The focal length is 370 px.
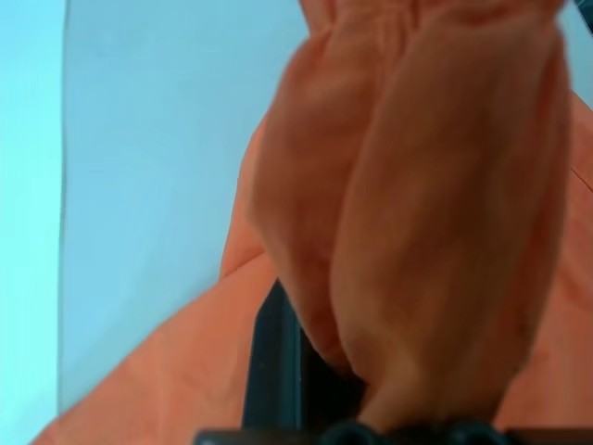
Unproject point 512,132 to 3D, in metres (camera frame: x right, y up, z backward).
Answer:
(0.044, 0.018, -0.073)

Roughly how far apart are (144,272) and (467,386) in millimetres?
249

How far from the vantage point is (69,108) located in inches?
13.39

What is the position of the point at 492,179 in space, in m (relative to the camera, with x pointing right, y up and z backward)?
(0.039, 0.008, -0.072)

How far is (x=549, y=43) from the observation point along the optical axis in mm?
66

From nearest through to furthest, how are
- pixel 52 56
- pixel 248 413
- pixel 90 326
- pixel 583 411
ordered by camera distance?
pixel 248 413
pixel 583 411
pixel 90 326
pixel 52 56

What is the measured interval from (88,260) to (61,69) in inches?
8.10

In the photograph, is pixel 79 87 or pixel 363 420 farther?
pixel 79 87

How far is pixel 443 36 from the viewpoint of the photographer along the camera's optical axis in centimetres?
6.7

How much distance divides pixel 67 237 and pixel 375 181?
0.308 meters

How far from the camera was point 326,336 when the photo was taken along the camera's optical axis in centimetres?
7.5

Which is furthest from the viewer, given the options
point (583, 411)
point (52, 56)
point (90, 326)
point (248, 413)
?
point (52, 56)

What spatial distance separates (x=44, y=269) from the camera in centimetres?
30.3

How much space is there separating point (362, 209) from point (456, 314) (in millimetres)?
27

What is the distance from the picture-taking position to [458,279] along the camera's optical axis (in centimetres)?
6.9

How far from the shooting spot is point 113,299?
0.895 ft

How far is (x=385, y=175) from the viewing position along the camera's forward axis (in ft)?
0.243

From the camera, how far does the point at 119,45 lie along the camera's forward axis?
0.342 m

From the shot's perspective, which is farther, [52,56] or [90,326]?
[52,56]

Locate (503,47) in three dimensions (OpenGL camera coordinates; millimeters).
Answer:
(37, 31, -64)

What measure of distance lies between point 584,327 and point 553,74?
5.13 inches

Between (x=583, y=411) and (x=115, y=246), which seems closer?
(x=583, y=411)
